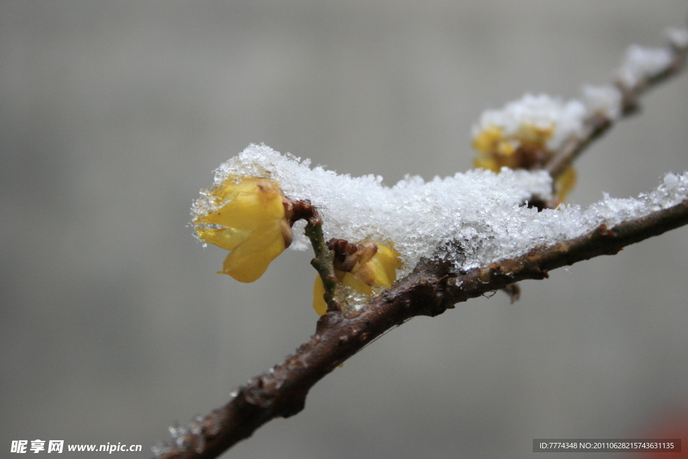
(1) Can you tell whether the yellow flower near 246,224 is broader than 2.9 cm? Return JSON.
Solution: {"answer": false}
